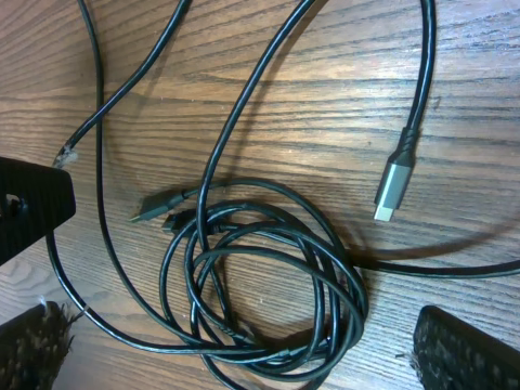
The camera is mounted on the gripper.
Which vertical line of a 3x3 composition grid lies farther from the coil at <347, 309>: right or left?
left
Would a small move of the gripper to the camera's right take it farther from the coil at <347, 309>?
no
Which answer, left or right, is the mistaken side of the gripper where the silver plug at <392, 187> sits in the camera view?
left
